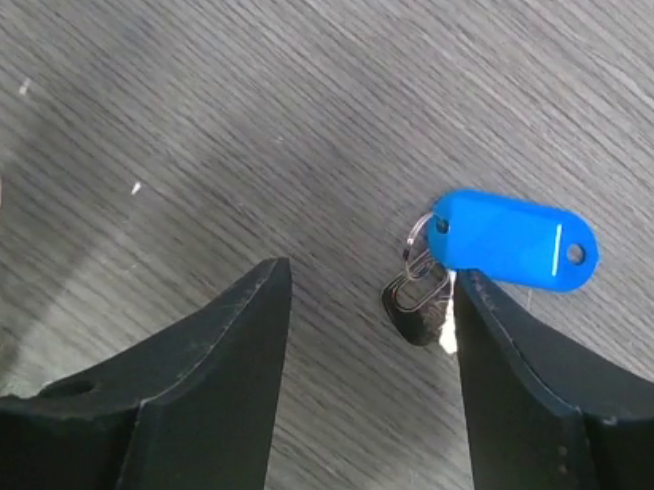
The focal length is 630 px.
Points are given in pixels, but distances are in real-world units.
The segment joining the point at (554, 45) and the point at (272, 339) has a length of 11 centimetres.
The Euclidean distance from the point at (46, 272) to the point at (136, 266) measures 2 centimetres.
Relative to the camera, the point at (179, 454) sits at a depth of 7 centimetres.
